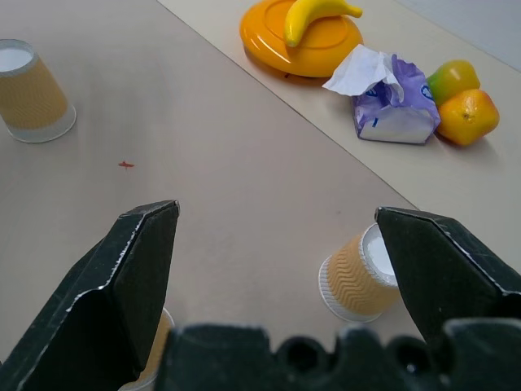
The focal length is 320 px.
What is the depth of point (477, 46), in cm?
59.7
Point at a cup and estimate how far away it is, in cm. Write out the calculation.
Position in the image: (356, 280)
Edges: (340, 249), (384, 309)
Size in the image = sqrt((384 - 340)^2 + (309 - 249)^2) = 74 px
Physical size ≈ 5.9 cm
Depth = focal length * physical size / size in the image = 320 * 5.9 / 74 = 25.5 cm
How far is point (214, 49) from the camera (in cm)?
50.6
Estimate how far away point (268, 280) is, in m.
0.309
